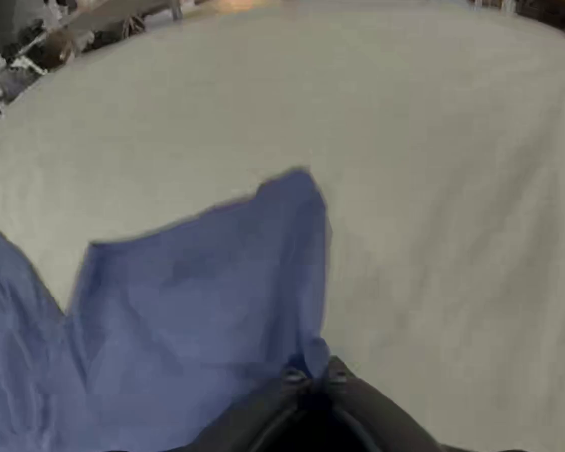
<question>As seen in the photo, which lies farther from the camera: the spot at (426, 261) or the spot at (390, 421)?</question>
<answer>spot at (426, 261)</answer>
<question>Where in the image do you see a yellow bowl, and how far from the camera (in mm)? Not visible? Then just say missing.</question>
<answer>missing</answer>
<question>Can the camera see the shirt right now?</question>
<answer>yes</answer>
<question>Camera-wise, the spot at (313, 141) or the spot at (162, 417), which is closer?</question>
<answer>spot at (162, 417)</answer>
